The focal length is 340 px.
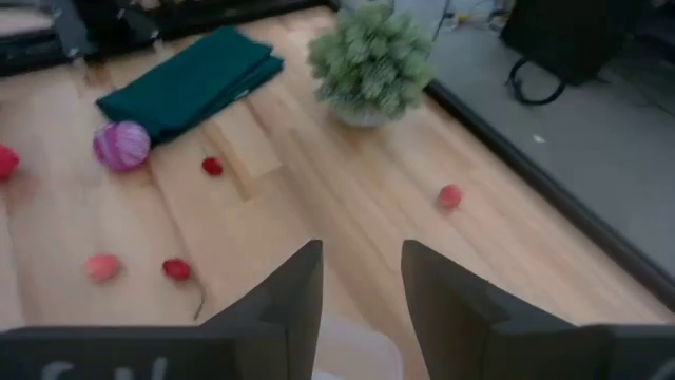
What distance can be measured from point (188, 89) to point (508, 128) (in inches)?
68.19

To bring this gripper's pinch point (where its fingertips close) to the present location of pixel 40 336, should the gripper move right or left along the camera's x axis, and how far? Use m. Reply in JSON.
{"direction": "left", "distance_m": 0.040}

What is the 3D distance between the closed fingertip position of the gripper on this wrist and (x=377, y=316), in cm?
23.5

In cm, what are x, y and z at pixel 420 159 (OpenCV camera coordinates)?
(11.0, -4.2, 44.2)

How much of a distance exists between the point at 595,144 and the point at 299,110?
75.40 inches

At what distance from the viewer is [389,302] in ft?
1.09

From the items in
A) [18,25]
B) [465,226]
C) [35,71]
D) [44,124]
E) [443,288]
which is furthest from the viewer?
[18,25]

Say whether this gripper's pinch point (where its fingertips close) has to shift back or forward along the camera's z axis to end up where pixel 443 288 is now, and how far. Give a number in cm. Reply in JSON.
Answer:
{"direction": "back", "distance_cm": 3.4}

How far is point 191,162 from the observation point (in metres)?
0.41

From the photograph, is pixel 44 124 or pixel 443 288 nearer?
pixel 443 288

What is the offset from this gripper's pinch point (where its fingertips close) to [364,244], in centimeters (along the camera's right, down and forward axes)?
(2.0, 3.6, 25.5)

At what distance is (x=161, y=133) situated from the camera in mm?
405

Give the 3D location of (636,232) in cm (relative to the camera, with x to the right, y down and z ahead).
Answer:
(129.9, 17.2, 146.2)

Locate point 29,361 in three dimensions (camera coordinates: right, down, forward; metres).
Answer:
(-0.032, 0.017, 0.035)

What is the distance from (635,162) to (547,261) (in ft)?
6.14

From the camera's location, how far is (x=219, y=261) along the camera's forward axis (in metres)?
0.34

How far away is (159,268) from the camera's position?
32.8 centimetres

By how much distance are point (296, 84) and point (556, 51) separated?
220.3 cm

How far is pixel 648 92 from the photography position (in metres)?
2.08

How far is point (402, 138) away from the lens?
18.14 inches

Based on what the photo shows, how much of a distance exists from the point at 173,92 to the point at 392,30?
0.952 ft

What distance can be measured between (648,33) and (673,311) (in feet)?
8.63

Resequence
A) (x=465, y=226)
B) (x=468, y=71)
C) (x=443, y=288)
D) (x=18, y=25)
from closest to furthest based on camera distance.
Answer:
(x=443, y=288)
(x=465, y=226)
(x=18, y=25)
(x=468, y=71)

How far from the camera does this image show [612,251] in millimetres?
383

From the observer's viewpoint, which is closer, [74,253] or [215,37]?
[74,253]

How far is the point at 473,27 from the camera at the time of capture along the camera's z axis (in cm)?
237.7
